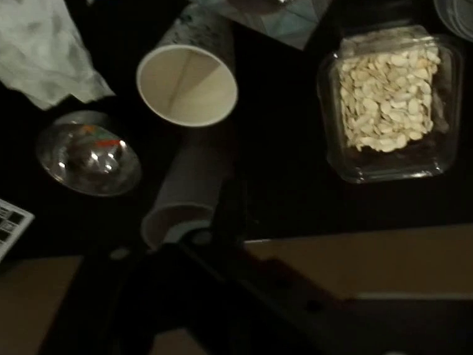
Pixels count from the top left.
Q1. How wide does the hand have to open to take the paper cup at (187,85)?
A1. Somewhere near 8.4 centimetres.

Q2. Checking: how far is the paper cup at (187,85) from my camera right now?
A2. I'd estimate 46.9 centimetres.

